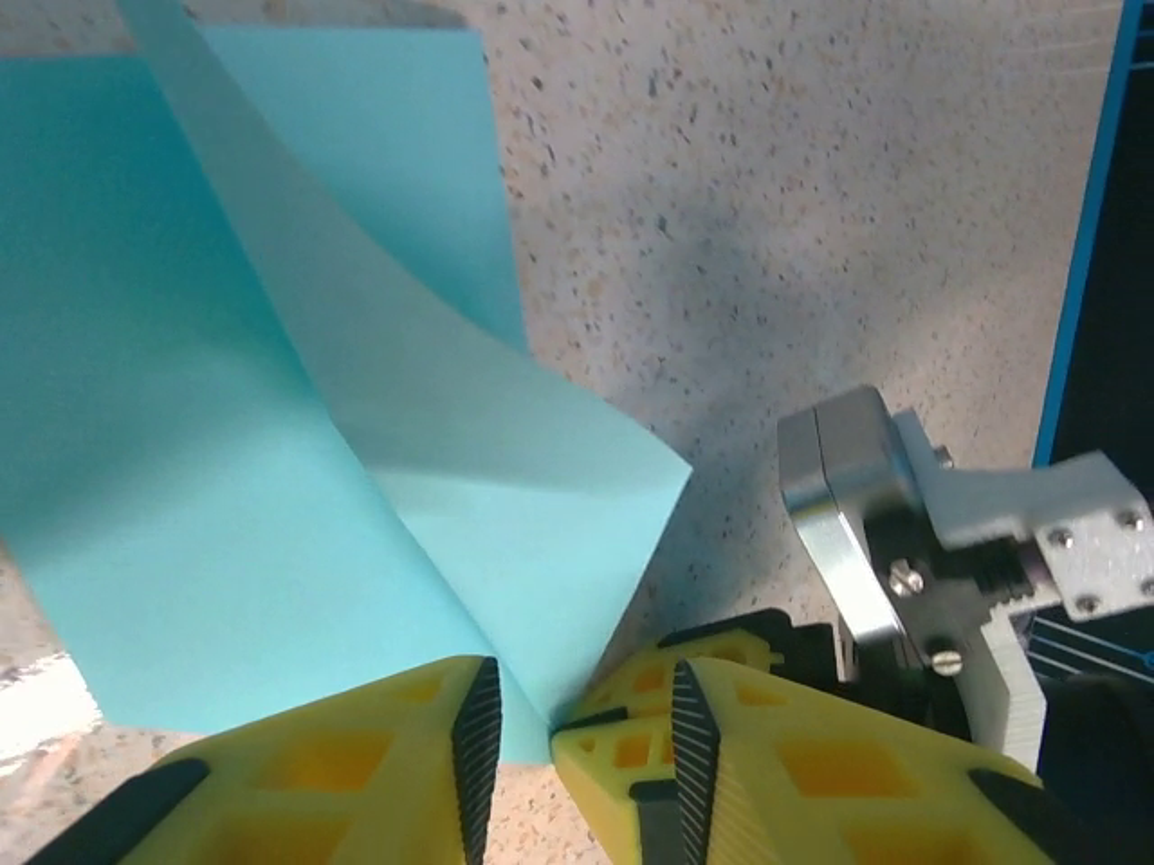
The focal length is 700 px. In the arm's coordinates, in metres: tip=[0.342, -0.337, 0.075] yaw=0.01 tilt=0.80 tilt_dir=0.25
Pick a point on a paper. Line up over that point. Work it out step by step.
Paper: at (269, 451)
Going straight down, the gripper lands at: (355, 539)
Error right in the image ≈ -0.014 m
Error up in the image ≈ 0.021 m
Image right, in the arm's axes = (cos(yaw), sin(yaw)) = (cos(0.01), sin(0.01)) = (1.000, 0.010)
Image up, in the arm's axes = (-sin(yaw), cos(yaw)) = (-0.010, 1.000)
Move = error right · image right + error up · image up = -0.014 · (1.000, 0.010) + 0.021 · (-0.010, 1.000) = (-0.014, 0.021) m
Target = tip + move = (0.342, -0.337) + (-0.014, 0.021) = (0.328, -0.316) m
Length of the move = √((-0.014)² + 0.021²) = 0.025 m
Lined up to begin with (within 0.02 m)? 0.025 ≥ 0.02, so no
